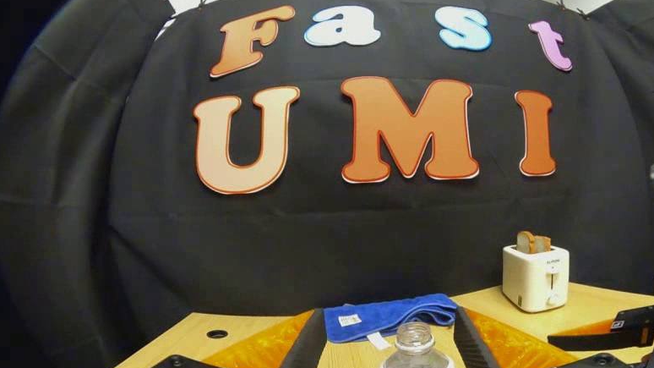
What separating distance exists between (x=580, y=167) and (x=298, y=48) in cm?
92.1

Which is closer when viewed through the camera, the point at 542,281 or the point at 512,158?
the point at 542,281

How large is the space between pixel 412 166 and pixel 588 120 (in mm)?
644

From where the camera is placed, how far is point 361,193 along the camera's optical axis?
0.618 meters

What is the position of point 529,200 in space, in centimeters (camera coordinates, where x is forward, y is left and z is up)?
(60.0, -56.0, -4.9)

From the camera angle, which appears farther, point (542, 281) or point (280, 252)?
point (280, 252)

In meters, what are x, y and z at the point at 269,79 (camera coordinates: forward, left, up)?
(0.655, 0.164, 0.308)

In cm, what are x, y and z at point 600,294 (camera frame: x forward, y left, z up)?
(34.4, -64.4, -31.0)

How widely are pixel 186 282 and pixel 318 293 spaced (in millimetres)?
373

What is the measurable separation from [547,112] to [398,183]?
551mm

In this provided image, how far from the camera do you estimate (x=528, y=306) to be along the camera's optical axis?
1.317ft

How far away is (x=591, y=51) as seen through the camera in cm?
45.2

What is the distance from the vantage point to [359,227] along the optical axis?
2.028 ft

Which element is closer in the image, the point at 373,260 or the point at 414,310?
the point at 414,310

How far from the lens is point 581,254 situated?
47.9cm

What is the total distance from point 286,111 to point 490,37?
67.7 centimetres

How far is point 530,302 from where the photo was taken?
0.401 meters

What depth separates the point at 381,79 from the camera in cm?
61.8

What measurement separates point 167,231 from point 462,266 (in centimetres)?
80.1

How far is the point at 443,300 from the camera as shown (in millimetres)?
522

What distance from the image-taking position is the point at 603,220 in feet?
1.474
